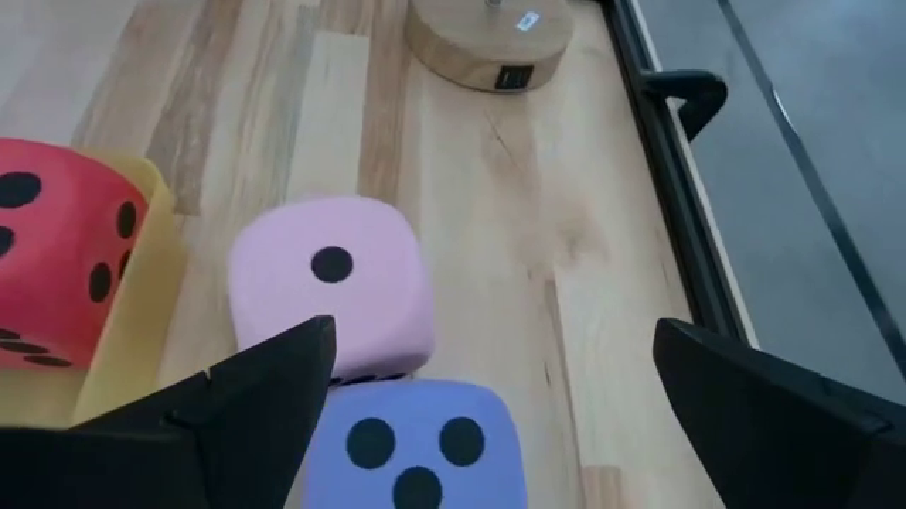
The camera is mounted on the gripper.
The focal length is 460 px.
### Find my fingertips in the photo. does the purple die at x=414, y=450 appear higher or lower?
Lower.

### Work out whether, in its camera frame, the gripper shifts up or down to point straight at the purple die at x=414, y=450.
Down.

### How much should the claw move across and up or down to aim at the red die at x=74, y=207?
Left: 6 inches; up: 0 inches.

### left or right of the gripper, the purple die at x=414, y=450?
Left.

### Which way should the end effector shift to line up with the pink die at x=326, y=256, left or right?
Left.

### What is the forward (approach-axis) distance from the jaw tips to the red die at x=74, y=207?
3 inches.

